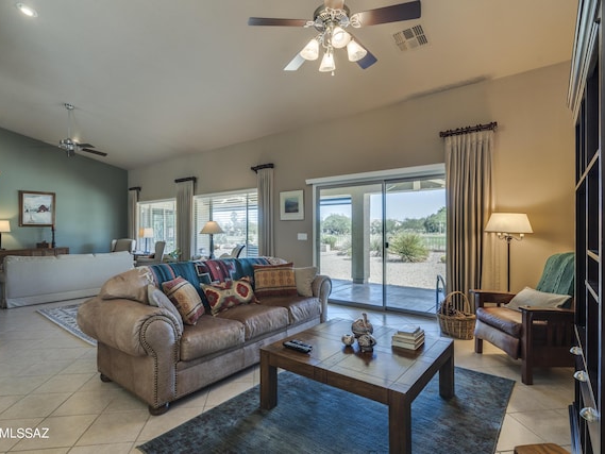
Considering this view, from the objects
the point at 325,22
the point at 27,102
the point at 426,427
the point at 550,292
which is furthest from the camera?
the point at 27,102

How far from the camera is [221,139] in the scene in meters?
6.69

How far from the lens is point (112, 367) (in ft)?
8.23

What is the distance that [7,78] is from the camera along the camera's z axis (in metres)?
5.28

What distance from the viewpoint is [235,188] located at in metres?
6.84

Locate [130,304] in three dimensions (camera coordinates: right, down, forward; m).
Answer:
(-1.27, 0.57, 2.37)

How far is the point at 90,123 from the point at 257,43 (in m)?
4.96

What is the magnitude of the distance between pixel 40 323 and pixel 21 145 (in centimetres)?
589

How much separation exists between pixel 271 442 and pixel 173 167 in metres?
7.60

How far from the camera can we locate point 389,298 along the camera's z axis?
16.5 feet

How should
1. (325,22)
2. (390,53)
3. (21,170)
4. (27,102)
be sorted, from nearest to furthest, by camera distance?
1. (325,22)
2. (390,53)
3. (27,102)
4. (21,170)

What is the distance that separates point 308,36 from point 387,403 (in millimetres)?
3616

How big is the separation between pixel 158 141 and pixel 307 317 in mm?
5801

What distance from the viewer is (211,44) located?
151 inches

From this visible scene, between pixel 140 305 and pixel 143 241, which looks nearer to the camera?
pixel 140 305

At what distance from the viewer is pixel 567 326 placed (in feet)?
8.72

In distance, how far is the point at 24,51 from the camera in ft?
14.6

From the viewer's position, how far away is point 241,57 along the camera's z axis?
4053mm

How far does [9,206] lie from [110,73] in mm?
5413

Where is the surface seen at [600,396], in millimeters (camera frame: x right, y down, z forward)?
(885, 503, 981)

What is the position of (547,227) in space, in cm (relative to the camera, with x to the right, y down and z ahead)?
(280, 0, 377)

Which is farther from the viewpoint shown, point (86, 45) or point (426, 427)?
point (86, 45)

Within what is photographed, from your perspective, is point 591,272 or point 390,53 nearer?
point 591,272
